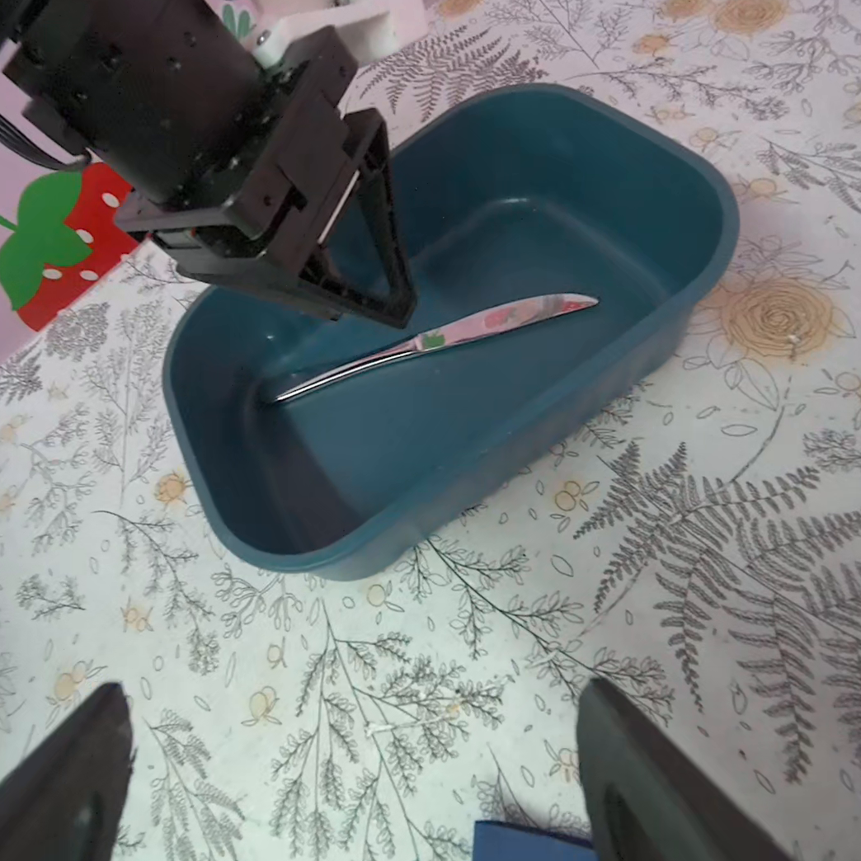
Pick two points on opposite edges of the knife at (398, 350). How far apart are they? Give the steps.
Actual size ≈ 18.4 cm
Opposite edges: (260, 394), (582, 294)
Apparent size = √((582 − 260)² + (394 − 294)²) = 337 px
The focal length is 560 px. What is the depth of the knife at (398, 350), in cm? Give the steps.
Distance from the camera = focal length × actual size ÷ apparent size = 560 × 18.4 ÷ 337 = 30.6 cm
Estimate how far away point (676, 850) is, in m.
0.067
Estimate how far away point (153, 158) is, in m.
0.170
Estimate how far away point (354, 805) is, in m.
0.218
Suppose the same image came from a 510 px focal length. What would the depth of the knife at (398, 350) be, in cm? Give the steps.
Distance from the camera = focal length × actual size ÷ apparent size = 510 × 18.4 ÷ 337 = 27.8 cm
